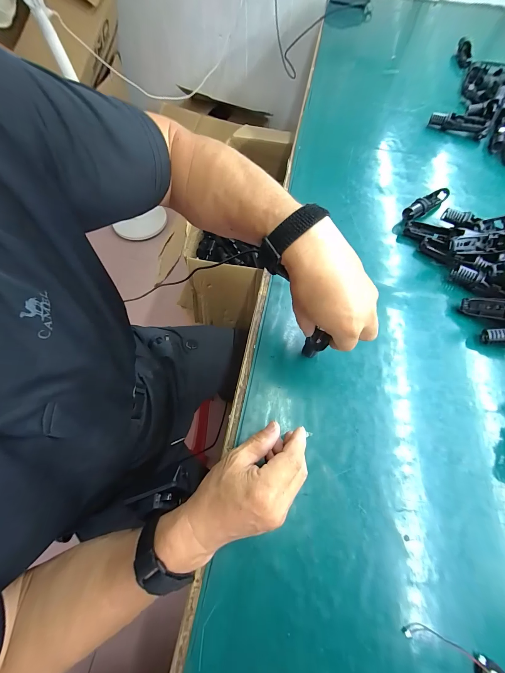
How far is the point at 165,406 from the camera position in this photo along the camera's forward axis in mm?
507

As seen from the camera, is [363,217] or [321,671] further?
[363,217]

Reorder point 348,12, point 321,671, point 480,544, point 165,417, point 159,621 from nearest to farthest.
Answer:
1. point 321,671
2. point 480,544
3. point 165,417
4. point 159,621
5. point 348,12

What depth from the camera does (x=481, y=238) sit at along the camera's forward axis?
0.439m

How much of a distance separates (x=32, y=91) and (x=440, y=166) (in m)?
0.712

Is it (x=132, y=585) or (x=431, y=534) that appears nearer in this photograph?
(x=132, y=585)

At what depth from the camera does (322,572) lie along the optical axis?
279 mm

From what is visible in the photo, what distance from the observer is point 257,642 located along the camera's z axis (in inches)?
10.07

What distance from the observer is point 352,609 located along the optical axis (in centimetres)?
26.8

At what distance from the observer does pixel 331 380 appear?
1.218 ft

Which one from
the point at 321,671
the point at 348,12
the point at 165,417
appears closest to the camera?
the point at 321,671

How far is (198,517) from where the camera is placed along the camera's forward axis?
25.0 centimetres

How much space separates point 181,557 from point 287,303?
13.10 inches

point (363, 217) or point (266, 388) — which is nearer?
point (266, 388)

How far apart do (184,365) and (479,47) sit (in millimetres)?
1751

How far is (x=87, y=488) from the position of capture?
29.6cm

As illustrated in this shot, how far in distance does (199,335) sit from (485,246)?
0.556 metres

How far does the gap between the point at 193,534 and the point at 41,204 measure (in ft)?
0.972

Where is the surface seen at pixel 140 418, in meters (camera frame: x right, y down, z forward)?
(-0.172, 0.126, 0.411)

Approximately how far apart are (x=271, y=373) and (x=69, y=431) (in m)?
0.234

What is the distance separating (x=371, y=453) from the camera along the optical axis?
33.0 centimetres

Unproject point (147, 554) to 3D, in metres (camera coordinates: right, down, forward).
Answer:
(-0.095, 0.199, 0.244)

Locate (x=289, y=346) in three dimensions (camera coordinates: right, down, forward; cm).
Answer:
(5.4, 1.5, 38.9)
